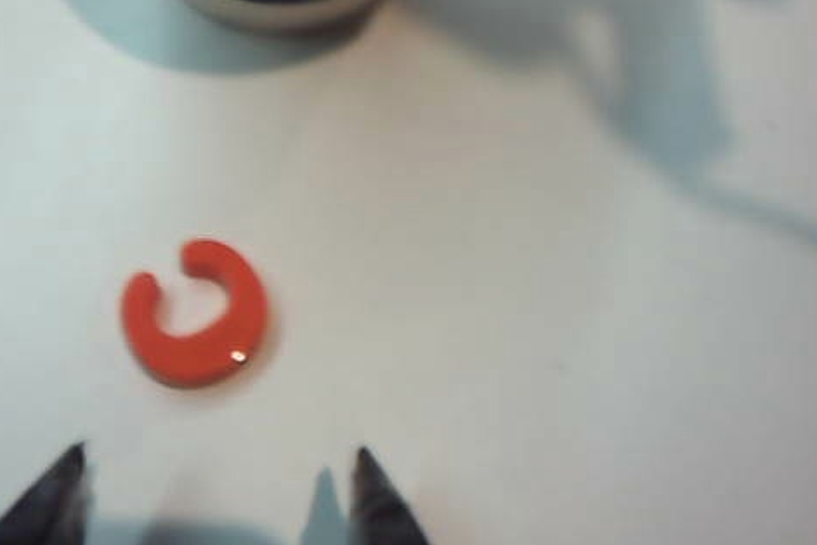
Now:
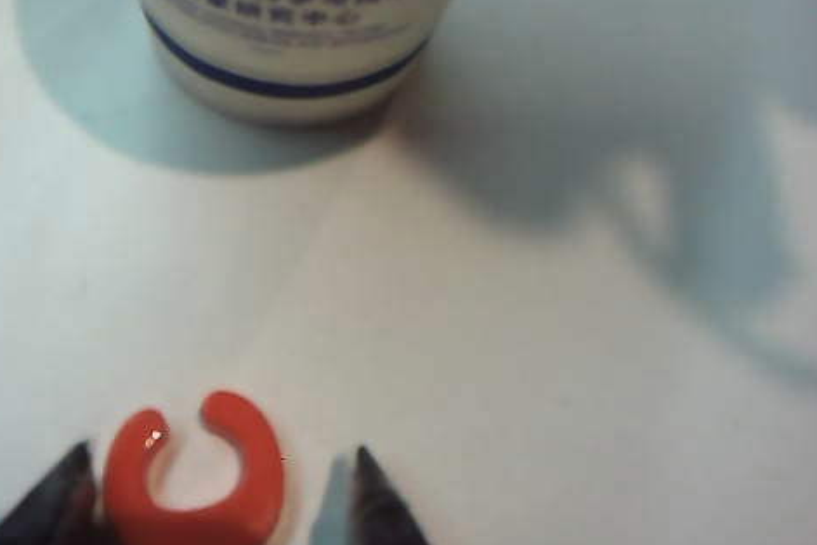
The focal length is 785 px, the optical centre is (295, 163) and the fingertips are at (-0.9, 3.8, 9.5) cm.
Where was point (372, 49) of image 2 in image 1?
out of view
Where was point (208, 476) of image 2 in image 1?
[201, 308]
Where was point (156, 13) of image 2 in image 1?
out of view
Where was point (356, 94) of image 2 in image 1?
out of view
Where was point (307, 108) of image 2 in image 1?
[296, 14]
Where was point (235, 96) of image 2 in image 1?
[234, 5]
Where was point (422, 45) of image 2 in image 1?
out of view
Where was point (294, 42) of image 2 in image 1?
out of view
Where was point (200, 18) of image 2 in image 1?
out of view
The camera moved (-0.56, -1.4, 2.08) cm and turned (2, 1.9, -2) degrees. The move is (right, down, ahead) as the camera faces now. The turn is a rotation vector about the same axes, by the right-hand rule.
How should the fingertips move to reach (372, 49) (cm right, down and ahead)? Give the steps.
Match in image 1: out of view, so can't triangulate
Depth by eye ≈ 11.3 cm
Right of the camera = (x - centre x) · depth / focal length = (372 - 295) · 11.3 / 785 = 1.1 cm
Down from the camera = (y - centre y) · depth / focal length = (49 - 163) · 11.3 / 785 = -1.6 cm
From the fingertips = (right, down, depth) - fingertips = (1.1, -1.6, 11.3) - (-0.9, 3.8, 9.5) = (2.0, -5.4, 1.8) cm
Is that point where the fingertips would close? no
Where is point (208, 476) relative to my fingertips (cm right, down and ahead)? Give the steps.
Match in image 1: (201, 308)
Lens distortion: small
Corrected for the turn = (201, 308) rotated by (-2, -1.9, 2) degrees = (168, 333)
Disparity in y = 333 - 476 = -143 px
Pixels from centre = 333 - 163 = 170 px
Depth = (focal length · move down - pixels from centre · move ahead) / disparity = (785 · (-1.4) - 170 · 2.08) / (-143) = (-1099 - 353.6) / (-143) = -1452.6 / (-143) = 10.2 cm
Right of the camera = (x - centre x) · depth / focal length = (208 - 295) · 10.2 / 785 = -1.1 cm
Down from the camera = (y - centre y) · depth / focal length = (476 - 163) · 10.2 / 785 = 4.1 cm
From the fingertips = (right, down, depth) - fingertips = (-1.1, 4.1, 10.2) - (-0.9, 3.8, 9.5) = (-0.2, 0.3, 0.7) cm
Is that point where the fingertips would close? yes
